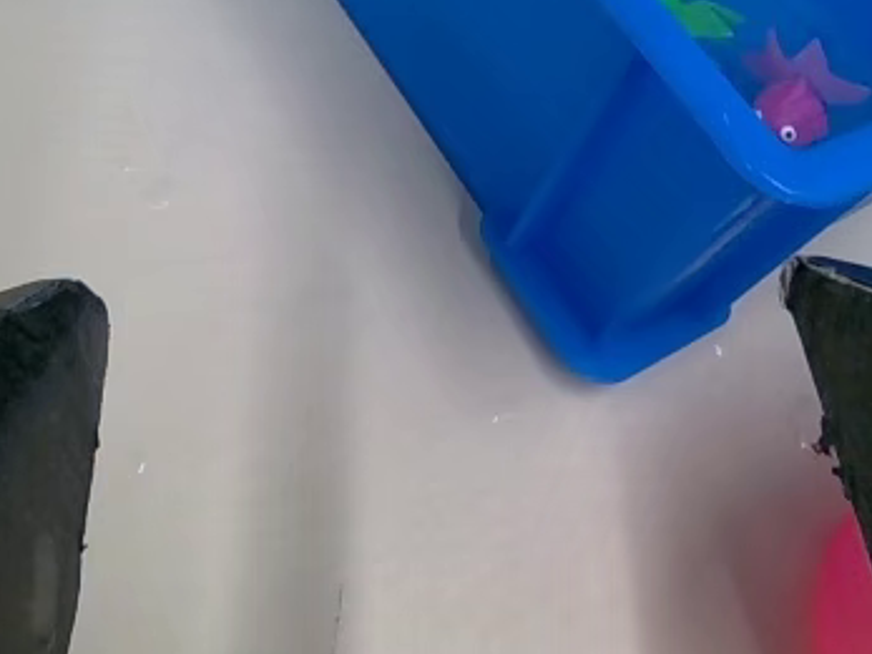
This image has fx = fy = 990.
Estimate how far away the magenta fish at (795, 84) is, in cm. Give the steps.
True size ≈ 2.7 cm
Opposite edges: (761, 50), (829, 118)
Size in pixels = √((829 - 761)² + (118 - 50)²) = 96 px
Distance = focal length × true size / size in pixels = 990 × 2.7 / 96 = 27.8 cm
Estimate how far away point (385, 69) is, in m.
0.263
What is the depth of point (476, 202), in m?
0.247
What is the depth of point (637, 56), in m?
0.172
